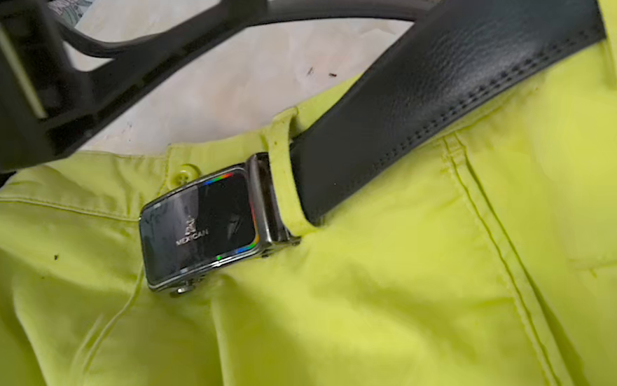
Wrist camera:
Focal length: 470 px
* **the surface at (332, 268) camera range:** 20.1 cm
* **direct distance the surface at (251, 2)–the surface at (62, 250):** 16.3 cm
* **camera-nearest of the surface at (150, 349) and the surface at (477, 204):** The surface at (477, 204)
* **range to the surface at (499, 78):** 11.6 cm
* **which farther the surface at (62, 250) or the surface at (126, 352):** The surface at (62, 250)
